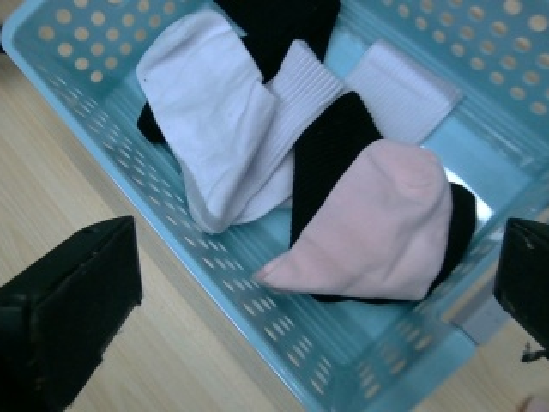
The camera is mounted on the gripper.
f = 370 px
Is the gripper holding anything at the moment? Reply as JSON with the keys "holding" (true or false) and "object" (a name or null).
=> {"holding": false, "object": null}
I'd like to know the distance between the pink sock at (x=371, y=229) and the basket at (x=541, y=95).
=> My estimate is 12.5 centimeters.
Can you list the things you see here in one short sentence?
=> I see a light blue plastic basket with white, black and pink socks in it, a light wooden surface, and two dark gripper fingers.
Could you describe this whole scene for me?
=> A light blue plastic basket with perforated sides sits on a pale wood-grain surface. Inside it are white, black and pink socks, some lying over one another. Two dark gripper fingers reach in from the left and right edges of the view.
